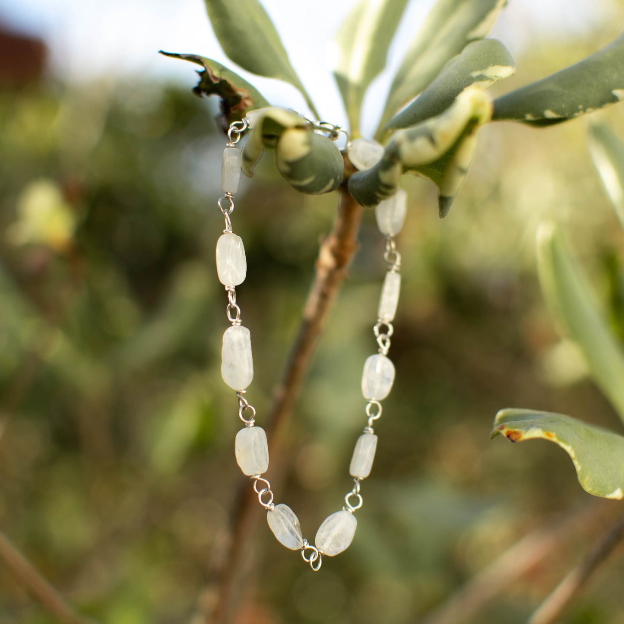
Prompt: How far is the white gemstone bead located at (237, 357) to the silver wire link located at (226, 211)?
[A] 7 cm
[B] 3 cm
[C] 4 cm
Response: [B] 3 cm

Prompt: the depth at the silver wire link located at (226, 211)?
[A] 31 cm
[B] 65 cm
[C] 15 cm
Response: [C] 15 cm

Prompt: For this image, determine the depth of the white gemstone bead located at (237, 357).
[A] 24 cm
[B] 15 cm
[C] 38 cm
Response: [B] 15 cm

